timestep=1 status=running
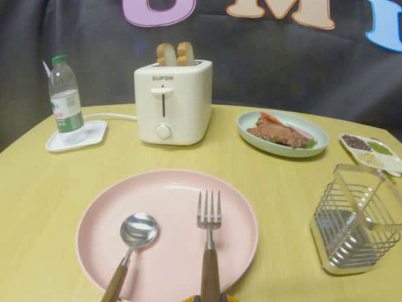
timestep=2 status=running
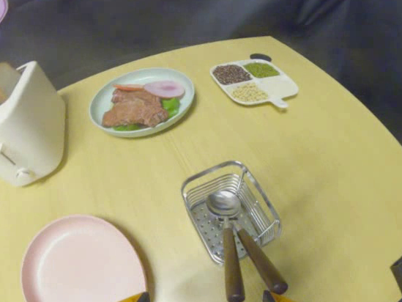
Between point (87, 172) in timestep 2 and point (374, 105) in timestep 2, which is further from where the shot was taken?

point (374, 105) in timestep 2

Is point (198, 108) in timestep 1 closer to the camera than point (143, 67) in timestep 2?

yes

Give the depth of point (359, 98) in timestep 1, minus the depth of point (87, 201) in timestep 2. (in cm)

37.9

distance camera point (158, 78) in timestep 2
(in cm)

50.7

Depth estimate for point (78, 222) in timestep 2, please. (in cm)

29.5

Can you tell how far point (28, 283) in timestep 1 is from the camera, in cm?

18.2

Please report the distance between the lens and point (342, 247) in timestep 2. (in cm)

27.8

